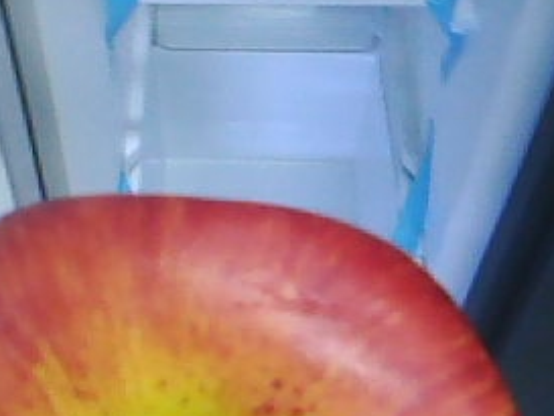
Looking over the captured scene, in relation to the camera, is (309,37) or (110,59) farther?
(309,37)

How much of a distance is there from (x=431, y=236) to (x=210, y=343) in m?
0.90

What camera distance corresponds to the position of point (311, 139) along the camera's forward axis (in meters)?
1.31

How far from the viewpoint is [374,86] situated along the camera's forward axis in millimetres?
1220

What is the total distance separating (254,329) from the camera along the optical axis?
0.09 m

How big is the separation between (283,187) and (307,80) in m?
0.16

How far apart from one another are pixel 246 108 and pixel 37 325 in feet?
3.90

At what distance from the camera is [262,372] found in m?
0.09

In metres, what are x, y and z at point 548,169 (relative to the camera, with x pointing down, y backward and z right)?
(-0.028, -0.764, 0.198)

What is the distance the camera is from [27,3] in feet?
2.05

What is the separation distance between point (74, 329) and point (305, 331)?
0.02m

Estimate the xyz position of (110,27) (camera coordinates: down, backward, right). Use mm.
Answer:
(-151, -830, -139)

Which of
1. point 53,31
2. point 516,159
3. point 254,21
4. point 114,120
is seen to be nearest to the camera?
point 53,31

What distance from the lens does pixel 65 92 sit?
0.73 metres

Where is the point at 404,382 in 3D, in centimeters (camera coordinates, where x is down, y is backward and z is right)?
(1.5, -8.9, 1.1)

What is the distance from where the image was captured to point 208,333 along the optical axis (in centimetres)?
8.8

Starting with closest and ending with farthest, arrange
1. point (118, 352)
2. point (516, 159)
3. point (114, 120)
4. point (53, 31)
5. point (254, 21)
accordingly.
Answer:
point (118, 352), point (53, 31), point (516, 159), point (114, 120), point (254, 21)

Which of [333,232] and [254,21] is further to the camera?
[254,21]

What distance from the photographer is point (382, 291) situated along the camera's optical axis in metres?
0.09

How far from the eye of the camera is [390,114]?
113.7cm

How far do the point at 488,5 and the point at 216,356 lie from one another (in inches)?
29.73

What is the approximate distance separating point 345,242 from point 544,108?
0.68 meters
